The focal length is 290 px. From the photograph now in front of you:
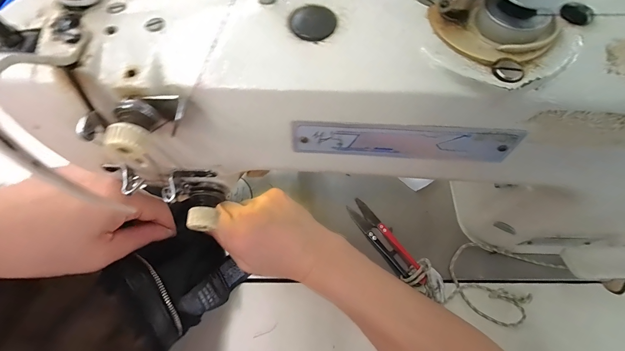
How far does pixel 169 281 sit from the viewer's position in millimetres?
229

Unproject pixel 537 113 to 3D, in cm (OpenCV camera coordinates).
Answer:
(9.5, -2.6, 12.2)

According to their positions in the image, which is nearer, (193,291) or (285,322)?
(193,291)

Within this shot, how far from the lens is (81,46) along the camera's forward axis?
124mm

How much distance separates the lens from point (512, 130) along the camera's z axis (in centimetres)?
12.9

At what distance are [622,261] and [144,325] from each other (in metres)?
0.37

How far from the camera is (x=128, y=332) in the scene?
7.72 inches

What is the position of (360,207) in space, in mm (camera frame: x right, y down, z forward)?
(53, 36, 322)

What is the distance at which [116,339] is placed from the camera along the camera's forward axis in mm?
188

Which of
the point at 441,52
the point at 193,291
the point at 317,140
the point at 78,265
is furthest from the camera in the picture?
the point at 193,291

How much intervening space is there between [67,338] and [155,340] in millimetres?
56

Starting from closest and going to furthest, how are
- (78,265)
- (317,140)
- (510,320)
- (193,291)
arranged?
(317,140), (78,265), (193,291), (510,320)

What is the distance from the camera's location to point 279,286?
288 mm

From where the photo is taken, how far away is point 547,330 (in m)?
0.35

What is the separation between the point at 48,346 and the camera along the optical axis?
167mm

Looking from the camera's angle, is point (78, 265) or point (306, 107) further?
point (78, 265)

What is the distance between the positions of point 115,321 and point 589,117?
0.28 metres

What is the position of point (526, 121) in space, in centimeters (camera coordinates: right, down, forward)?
(9.3, -2.3, 12.6)

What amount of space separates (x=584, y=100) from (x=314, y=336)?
26.0 centimetres

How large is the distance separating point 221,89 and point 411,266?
0.25 meters

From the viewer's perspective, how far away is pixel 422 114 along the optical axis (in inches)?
4.99

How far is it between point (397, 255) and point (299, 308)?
0.11 metres

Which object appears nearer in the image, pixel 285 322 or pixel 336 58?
pixel 336 58
